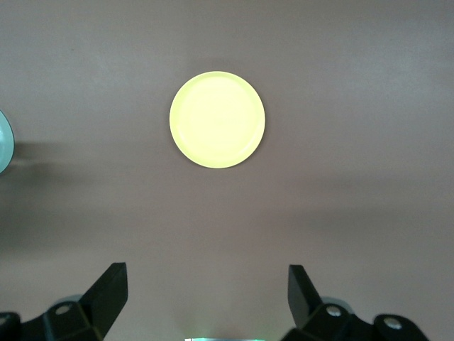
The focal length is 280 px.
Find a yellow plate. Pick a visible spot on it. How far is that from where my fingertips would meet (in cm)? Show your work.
Where the fingertips would meet: at (210, 271), depth ~ 16.4 cm
Yellow plate: at (216, 110), depth ~ 53.6 cm
Ahead = object depth - fingertip depth = 53.6 - 16.4 = 37.2 cm
Right of the fingertips ~ -1.3 cm
Down from the fingertips ~ -17.9 cm
Total distance = sqrt(ahead**2 + right**2 + down**2) = sqrt(37.2**2 + (-1.3)**2 + (-17.9)**2) = 41.3 cm
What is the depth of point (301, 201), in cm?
57.0
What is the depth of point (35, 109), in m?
0.547
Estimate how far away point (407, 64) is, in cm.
51.6
